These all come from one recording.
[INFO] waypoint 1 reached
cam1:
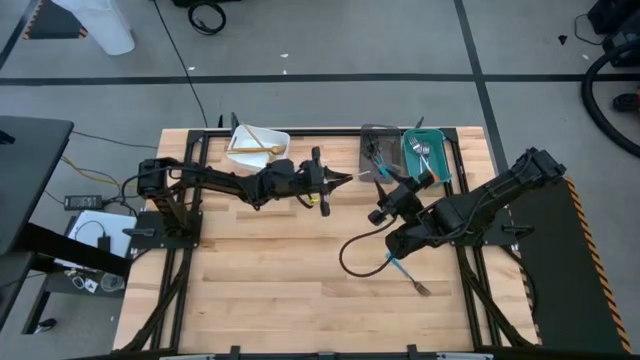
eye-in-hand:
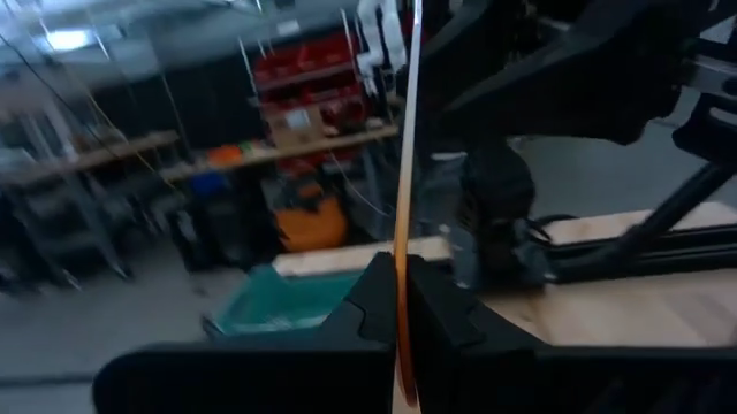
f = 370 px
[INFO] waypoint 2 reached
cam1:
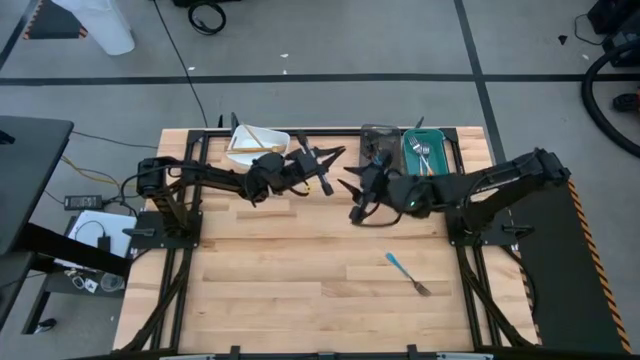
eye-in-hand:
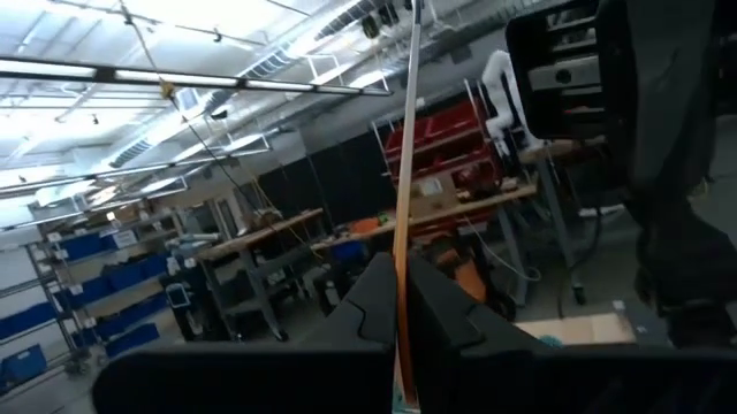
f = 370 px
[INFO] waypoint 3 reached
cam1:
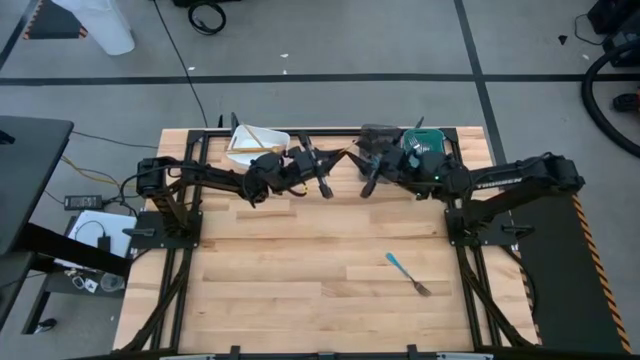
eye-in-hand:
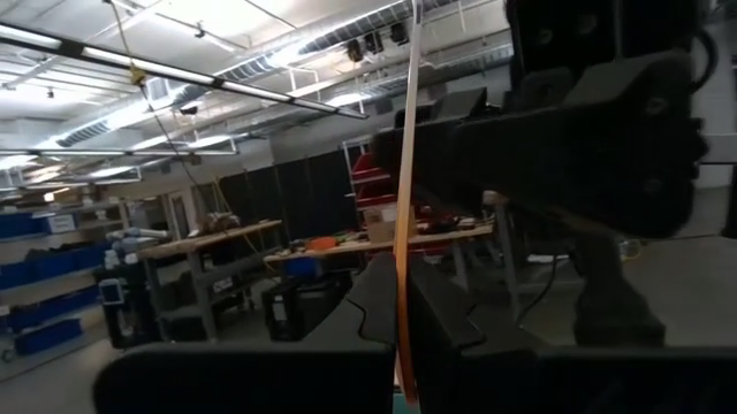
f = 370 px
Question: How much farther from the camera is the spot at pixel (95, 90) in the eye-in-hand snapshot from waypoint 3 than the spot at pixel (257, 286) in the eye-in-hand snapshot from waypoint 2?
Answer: 2.6 feet

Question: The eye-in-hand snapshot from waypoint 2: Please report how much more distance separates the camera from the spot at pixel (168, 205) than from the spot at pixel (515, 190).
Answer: approximately 8.4 feet

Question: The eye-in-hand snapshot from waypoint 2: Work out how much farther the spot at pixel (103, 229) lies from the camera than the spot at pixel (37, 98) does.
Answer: approximately 3.4 feet

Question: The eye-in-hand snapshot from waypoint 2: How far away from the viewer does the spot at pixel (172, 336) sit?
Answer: approximately 14.7 feet

